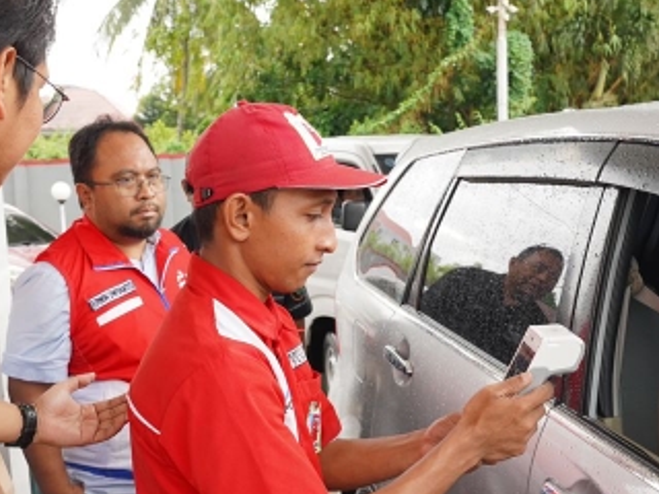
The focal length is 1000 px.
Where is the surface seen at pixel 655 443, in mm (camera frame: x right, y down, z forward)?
(694, 418, 2073)

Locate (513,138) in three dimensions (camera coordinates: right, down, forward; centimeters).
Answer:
(48, -28, 256)

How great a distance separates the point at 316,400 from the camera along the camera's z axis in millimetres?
1812

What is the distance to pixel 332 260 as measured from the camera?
7103mm

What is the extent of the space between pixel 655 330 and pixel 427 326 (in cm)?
68

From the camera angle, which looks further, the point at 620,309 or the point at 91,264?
the point at 91,264

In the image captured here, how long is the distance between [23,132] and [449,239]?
1.69 meters

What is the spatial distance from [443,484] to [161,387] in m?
0.44

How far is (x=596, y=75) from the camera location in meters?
18.7

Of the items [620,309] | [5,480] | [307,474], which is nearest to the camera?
[307,474]

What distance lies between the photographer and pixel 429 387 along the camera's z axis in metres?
2.54

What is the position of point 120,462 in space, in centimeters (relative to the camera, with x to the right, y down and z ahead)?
(-53, 55, 260)

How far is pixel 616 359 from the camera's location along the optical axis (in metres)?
2.02

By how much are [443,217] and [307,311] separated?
2210mm

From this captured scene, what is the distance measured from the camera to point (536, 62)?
736 inches

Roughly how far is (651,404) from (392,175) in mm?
1622

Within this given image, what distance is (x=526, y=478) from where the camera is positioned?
6.49 ft

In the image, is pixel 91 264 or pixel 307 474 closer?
pixel 307 474

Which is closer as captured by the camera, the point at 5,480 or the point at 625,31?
the point at 5,480

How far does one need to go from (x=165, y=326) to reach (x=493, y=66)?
16.3m

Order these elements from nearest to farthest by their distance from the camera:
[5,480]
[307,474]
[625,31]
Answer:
[307,474]
[5,480]
[625,31]

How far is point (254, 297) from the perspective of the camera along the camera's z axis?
158 cm

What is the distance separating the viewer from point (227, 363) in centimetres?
143
